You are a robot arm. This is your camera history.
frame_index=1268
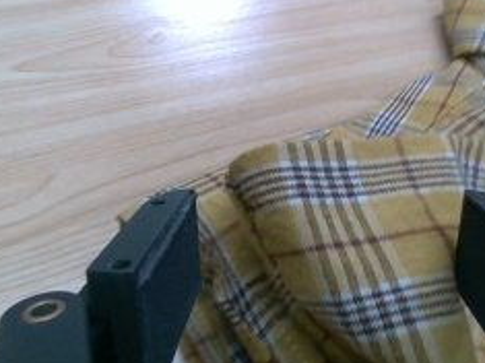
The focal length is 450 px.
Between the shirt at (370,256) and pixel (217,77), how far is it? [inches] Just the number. 5
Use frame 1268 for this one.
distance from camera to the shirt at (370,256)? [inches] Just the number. 4
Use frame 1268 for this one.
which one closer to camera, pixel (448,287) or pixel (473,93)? pixel (448,287)
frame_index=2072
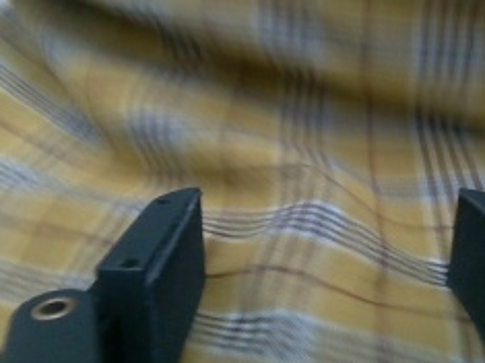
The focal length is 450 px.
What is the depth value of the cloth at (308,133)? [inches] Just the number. 7
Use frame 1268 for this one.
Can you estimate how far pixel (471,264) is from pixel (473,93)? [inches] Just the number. 5
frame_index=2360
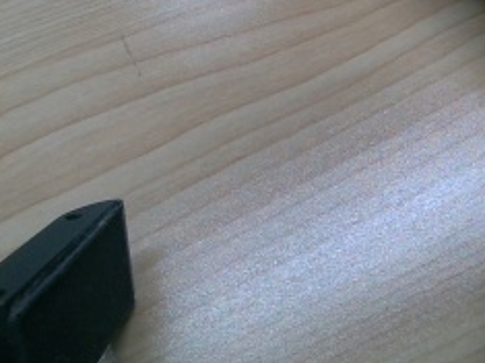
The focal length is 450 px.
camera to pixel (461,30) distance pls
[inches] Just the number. 5
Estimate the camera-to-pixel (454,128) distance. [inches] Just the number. 4
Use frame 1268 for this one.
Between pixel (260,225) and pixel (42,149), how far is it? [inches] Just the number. 5
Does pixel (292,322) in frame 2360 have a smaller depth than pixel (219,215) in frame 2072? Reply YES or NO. YES
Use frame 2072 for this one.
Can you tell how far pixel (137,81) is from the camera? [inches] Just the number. 7
